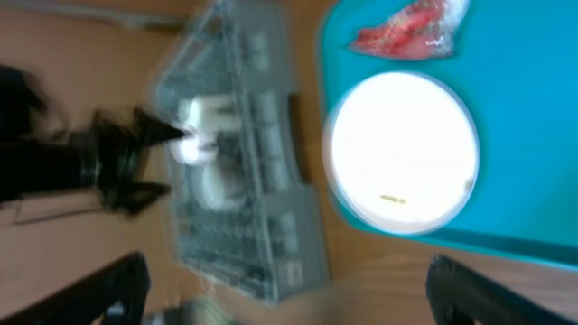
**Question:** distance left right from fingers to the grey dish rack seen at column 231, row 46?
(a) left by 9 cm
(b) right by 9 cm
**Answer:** a

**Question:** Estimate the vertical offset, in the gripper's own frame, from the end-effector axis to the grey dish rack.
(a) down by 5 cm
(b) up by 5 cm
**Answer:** b

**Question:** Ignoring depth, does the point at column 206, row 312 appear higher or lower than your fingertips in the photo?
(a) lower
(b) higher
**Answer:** a

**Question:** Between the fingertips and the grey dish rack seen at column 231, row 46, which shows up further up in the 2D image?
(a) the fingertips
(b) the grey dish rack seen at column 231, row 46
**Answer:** b

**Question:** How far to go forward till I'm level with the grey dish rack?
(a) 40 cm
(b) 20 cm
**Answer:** a

